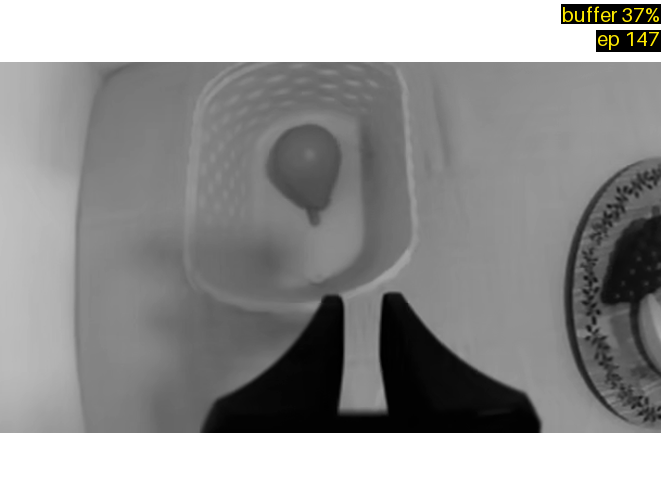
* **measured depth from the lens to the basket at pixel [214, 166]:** 37.8 centimeters.
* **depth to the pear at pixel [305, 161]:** 38.4 centimeters.
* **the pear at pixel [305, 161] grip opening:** 6.9 centimeters.
